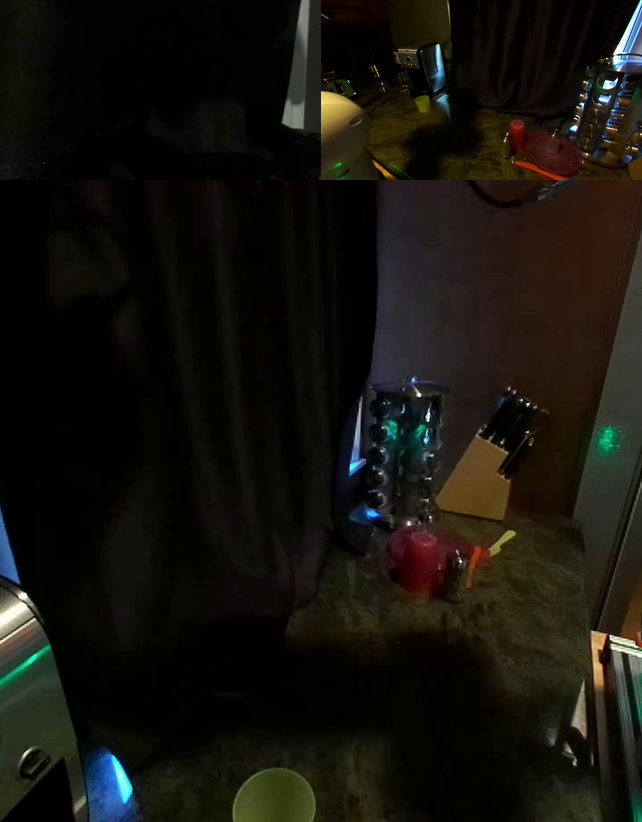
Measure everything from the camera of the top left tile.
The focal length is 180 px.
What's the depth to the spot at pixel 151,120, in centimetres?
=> I'd estimate 14.0 centimetres.
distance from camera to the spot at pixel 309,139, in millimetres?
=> 112 millimetres from the camera.
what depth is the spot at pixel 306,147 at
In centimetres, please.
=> Somewhere near 11.0 centimetres.
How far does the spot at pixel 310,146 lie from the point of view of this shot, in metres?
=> 0.111 metres from the camera.
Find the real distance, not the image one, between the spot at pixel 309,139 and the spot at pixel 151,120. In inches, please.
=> approx 4.0 inches
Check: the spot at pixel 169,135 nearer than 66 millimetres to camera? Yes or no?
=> No.
